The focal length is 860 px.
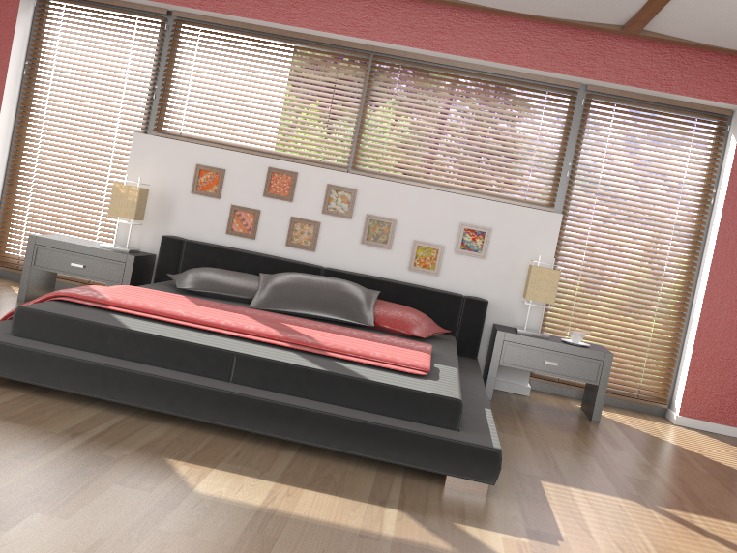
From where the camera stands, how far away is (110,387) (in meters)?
3.29

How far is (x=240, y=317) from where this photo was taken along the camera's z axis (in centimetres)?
402

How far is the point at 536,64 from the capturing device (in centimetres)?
559

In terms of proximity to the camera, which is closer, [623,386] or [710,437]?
[710,437]

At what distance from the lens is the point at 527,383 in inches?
220

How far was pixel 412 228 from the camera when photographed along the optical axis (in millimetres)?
5613

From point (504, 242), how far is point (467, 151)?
0.72m

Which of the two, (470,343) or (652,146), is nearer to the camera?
(470,343)

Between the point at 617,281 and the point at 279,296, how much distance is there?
237cm

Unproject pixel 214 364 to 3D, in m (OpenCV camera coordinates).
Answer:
(-0.61, 0.35, 3.41)

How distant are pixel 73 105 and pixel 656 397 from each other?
4.55m

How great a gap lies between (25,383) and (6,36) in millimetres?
3365

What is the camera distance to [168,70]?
5993mm

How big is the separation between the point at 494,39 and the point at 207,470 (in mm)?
3761

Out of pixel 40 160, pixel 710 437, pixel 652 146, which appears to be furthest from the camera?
pixel 40 160

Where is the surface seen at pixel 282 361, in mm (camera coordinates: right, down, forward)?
(-340, 335, 3412)

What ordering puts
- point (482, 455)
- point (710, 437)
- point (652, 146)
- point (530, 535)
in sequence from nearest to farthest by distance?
point (530, 535) < point (482, 455) < point (710, 437) < point (652, 146)

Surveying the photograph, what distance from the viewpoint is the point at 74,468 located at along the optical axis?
266 centimetres

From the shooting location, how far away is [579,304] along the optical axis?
229 inches

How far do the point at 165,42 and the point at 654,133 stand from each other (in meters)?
3.42

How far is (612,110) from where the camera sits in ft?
18.8

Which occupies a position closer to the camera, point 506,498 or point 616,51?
point 506,498

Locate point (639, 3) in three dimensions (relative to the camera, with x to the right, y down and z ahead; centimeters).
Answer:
(148, -149, 463)
